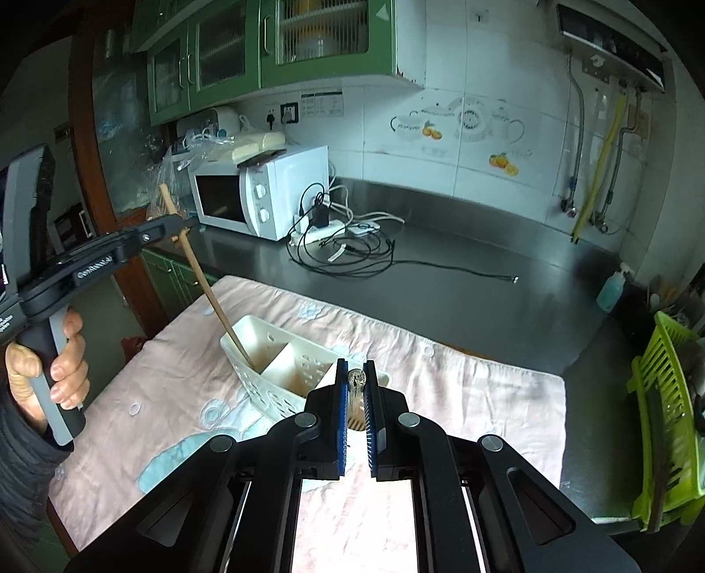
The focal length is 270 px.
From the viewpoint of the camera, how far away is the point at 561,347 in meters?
0.47

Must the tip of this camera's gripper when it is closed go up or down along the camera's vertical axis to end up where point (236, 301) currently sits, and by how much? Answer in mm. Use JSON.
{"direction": "up", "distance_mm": 33}

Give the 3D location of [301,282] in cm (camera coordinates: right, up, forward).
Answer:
(-12.1, 4.2, 64.2)

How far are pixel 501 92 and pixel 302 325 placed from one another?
84.3 centimetres

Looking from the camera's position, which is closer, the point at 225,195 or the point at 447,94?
the point at 447,94

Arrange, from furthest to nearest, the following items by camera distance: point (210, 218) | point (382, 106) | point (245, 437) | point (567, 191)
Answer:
point (210, 218) → point (382, 106) → point (567, 191) → point (245, 437)

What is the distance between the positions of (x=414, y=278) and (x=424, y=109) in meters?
0.55

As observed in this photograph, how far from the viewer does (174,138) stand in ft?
3.07

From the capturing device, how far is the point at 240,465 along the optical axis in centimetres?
6.3

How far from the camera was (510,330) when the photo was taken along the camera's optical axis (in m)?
0.51

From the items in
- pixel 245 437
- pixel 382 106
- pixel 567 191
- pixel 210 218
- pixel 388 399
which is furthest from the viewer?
pixel 210 218

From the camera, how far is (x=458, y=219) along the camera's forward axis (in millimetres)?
830

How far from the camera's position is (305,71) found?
0.46m

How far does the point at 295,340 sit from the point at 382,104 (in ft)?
2.67

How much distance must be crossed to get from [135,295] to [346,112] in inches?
49.73

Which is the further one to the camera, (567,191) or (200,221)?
(200,221)

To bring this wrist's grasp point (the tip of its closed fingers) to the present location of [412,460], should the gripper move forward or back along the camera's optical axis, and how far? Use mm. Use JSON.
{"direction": "back", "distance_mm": 63}

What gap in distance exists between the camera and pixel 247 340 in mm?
331

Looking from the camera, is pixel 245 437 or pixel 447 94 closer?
pixel 245 437

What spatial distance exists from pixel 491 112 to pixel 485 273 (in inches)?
19.58

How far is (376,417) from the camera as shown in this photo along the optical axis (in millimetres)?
82

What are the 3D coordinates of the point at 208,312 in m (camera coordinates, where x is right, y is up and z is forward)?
(-0.311, -0.028, 0.530)

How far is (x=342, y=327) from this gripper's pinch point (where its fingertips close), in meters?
0.37

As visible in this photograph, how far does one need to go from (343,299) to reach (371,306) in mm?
63

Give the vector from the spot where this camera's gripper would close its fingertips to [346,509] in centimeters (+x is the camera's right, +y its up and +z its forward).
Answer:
(-0.8, -22.1, 13.2)

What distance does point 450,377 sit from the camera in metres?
0.41

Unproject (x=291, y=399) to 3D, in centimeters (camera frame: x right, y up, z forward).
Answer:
(-5.9, -9.8, 25.1)
